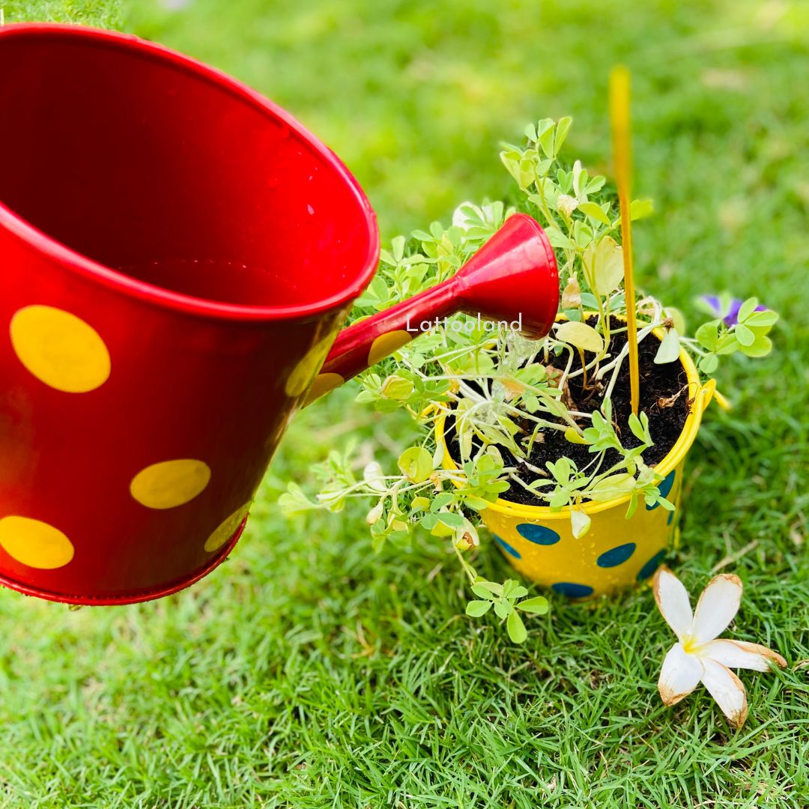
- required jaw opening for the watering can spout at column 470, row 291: 4.1 centimetres
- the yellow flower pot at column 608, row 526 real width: 12.3 centimetres
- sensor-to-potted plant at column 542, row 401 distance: 63.1 centimetres
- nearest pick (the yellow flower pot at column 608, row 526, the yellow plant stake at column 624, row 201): the yellow plant stake
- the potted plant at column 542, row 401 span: 23.4 centimetres
